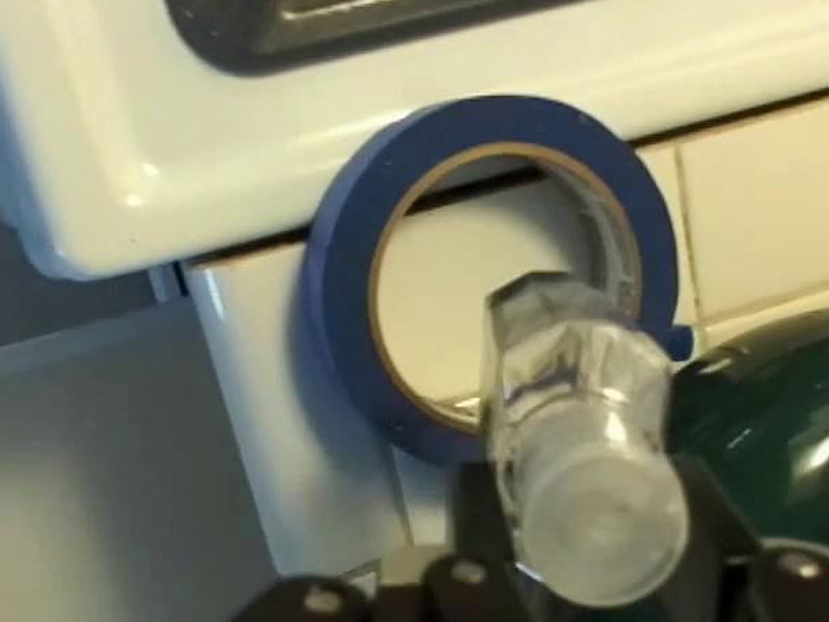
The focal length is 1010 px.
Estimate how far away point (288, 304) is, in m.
0.29
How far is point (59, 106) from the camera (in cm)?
26.2
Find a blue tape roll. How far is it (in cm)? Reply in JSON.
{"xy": [350, 258], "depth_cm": 26.9}
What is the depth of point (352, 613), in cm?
11.8
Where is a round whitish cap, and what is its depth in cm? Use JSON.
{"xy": [599, 525], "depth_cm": 15.1}
